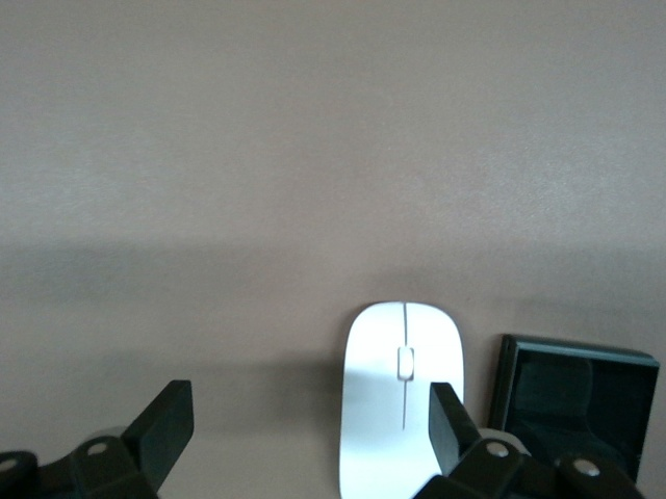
(1) From fingertips to the mouse at (402, 395), what's the distance in centimetres? Answer in a sentence.
Solution: The gap is 4.3 centimetres.
(2) Relative to the hand, does the phone at (572, 400) fall on the left or right? Tell me briefly.
Solution: Right, that's it.
(3) what's the forward distance to the phone at (572, 400) from the fingertips along the gripper's axis
Measure in centimetres. Tell me briefly.
Solution: Roughly 3.0 centimetres ahead of the tips.
